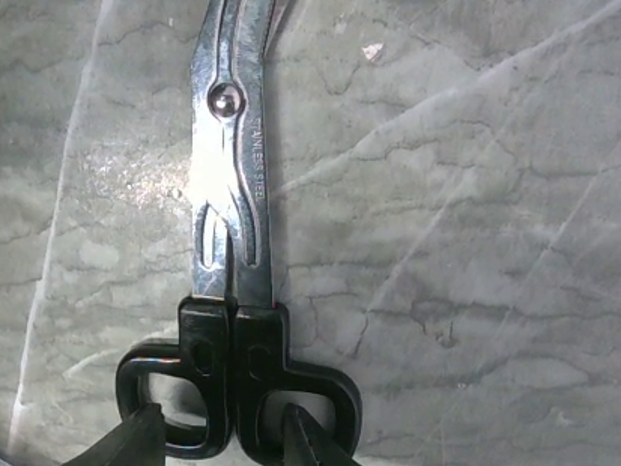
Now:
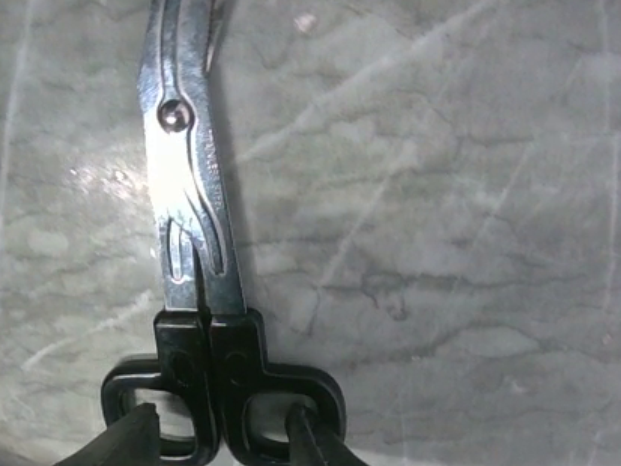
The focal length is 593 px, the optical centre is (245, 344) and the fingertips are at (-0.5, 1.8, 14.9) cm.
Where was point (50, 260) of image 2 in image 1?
[100, 272]
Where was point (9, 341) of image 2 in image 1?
[53, 349]
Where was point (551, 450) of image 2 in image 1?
out of view
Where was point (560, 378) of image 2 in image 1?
[607, 411]
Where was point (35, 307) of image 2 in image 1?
[81, 317]
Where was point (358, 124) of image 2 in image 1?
[418, 152]
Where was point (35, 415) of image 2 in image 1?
[73, 422]
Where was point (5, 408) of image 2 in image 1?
[44, 413]
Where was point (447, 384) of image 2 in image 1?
[491, 412]
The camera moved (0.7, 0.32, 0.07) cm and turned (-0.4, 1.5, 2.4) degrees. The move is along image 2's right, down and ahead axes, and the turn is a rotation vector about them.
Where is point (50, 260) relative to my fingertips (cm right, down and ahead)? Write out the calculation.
Same point in image 1: (100, 272)
Lens distortion: small
Corrected for the turn = (100, 272) rotated by (0.4, -1.5, -2.4) degrees = (80, 274)
Disparity in x = 80 - 50 = 30 px
Pixels from centre = 80 - 245 = -165 px
Depth = (focal length · move right - pixels from centre · move ahead) / disparity = (593 · 0.7 - (-165) · 0.07) / 30 = (415.1 - (-11.55)) / 30 = 426.65 / 30 = 14.2 cm
Right of the camera = (x - centre x) · depth / focal length = (50 - 245) · 14.2 / 593 = -4.7 cm
Down from the camera = (y - centre y) · depth / focal length = (260 - 344) · 14.2 / 593 = -2.0 cm
From the fingertips = (right, down, depth) - fingertips = (-4.7, -2.0, 14.2) - (-0.5, 1.8, 14.9) = (-4.2, -3.8, -0.7) cm
Would closing now pinch that exact spot? no
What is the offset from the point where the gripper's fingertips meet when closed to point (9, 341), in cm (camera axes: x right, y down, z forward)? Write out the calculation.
Same point in image 1: (53, 349)
Lens distortion: small
Corrected for the turn = (53, 349) rotated by (0.4, -1.5, -2.4) degrees = (36, 353)
Disparity in x = 36 - 9 = 27 px
Pixels from centre = 36 - 245 = -209 px
Depth = (focal length · move right - pixels from centre · move ahead) / disparity = (593 · 0.7 - (-209) · 0.07) / 27 = (415.1 - (-14.63)) / 27 = 429.73 / 27 = 15.9 cm
Right of the camera = (x - centre x) · depth / focal length = (9 - 245) · 15.9 / 593 = -6.3 cm
Down from the camera = (y - centre y) · depth / focal length = (341 - 344) · 15.9 / 593 = -0.1 cm
From the fingertips = (right, down, depth) - fingertips = (-6.3, -0.1, 15.9) - (-0.5, 1.8, 14.9) = (-5.8, -1.9, 1.0) cm
Would closing now pinch that exact spot? no
